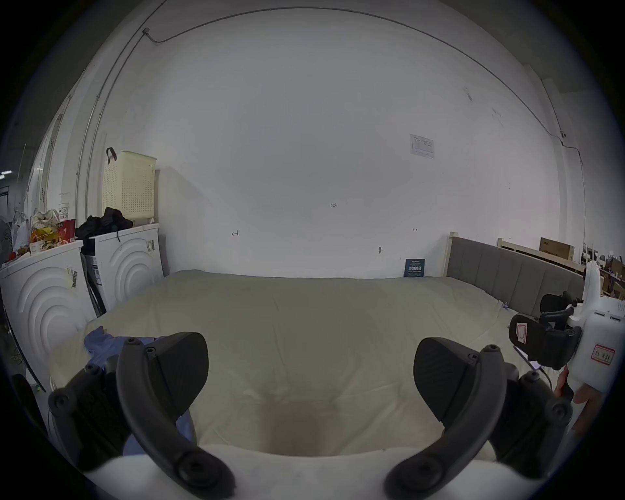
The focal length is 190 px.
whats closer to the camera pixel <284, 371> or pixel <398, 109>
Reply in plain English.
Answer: Weighing pixel <284, 371> against pixel <398, 109> for camera distance, the nearer is pixel <284, 371>.
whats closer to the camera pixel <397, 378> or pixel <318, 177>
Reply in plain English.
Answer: Weighing pixel <397, 378> against pixel <318, 177> for camera distance, the nearer is pixel <397, 378>.
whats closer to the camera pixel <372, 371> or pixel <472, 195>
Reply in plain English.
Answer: Weighing pixel <372, 371> against pixel <472, 195> for camera distance, the nearer is pixel <372, 371>.
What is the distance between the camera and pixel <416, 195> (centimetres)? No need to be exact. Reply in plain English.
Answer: The z-distance from the camera to pixel <416, 195> is 115 centimeters.
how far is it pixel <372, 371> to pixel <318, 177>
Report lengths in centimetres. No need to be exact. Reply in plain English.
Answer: Pixel <318, 177> lies at a distance from pixel <372, 371> of about 107 centimeters.
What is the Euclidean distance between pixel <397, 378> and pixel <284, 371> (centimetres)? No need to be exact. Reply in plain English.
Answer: The straight-line distance between pixel <397, 378> and pixel <284, 371> is 30 centimeters.
